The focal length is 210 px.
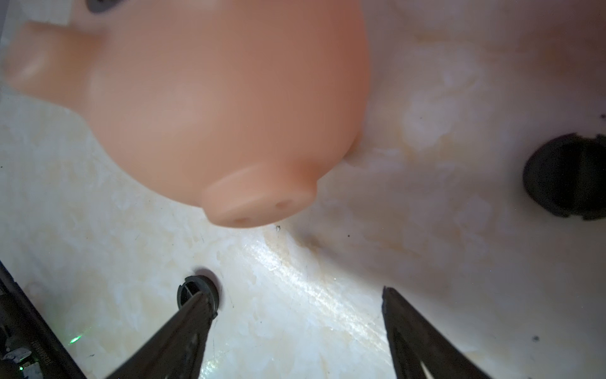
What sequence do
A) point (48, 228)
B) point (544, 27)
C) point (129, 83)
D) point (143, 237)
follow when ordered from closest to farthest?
point (129, 83), point (544, 27), point (143, 237), point (48, 228)

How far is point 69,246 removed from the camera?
0.22 metres

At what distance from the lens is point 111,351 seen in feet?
0.65

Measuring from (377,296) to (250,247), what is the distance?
0.09m

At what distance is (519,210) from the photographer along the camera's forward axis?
104mm

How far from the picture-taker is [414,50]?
120mm

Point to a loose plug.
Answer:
(564, 177)

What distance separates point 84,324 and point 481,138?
0.36 meters

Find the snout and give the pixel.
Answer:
(259, 200)

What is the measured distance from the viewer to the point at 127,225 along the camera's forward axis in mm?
193

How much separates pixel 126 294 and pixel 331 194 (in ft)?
0.68

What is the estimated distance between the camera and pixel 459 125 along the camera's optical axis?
0.369ft

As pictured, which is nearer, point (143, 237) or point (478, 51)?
point (478, 51)

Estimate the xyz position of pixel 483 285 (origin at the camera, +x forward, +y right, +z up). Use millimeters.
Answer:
(109, 97, -49)

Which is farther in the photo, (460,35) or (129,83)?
(460,35)

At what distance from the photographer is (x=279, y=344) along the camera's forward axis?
144 mm

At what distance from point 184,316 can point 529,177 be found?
0.16 metres

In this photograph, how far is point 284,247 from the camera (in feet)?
0.47

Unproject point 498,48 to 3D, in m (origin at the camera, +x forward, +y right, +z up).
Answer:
(0.108, 0.103, 0.063)
